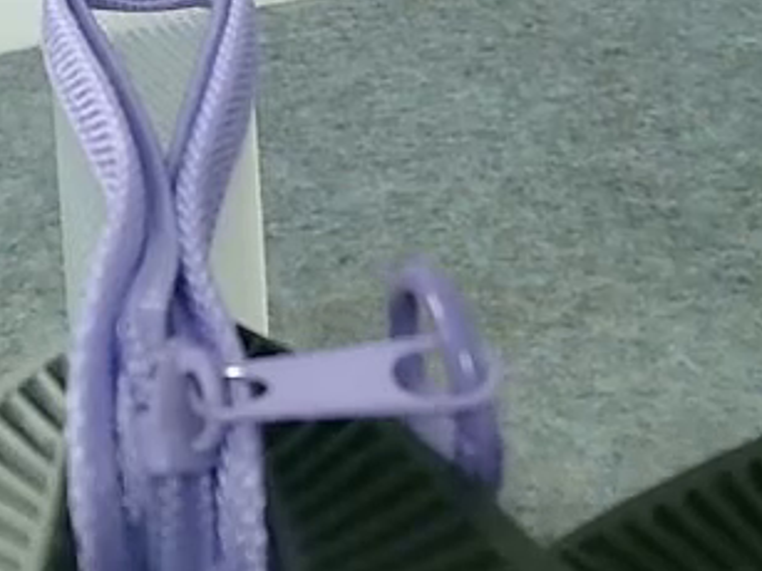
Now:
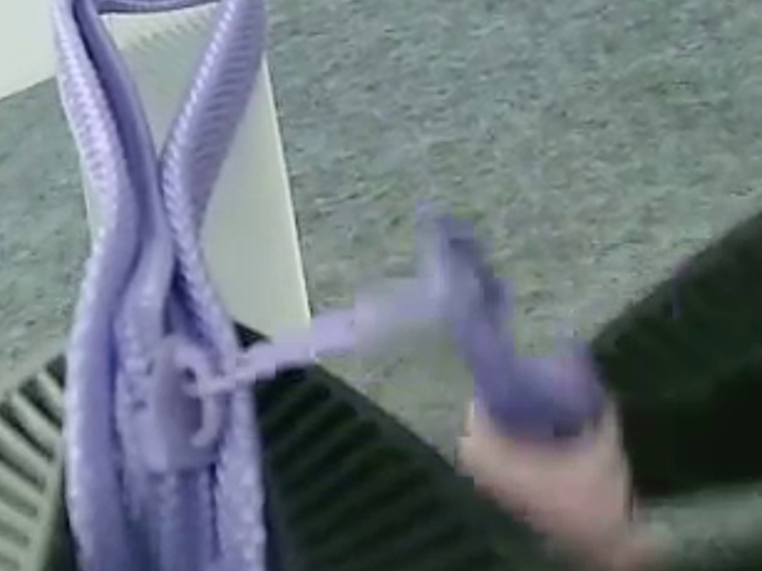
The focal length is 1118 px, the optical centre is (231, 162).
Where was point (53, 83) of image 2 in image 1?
[31, 58]
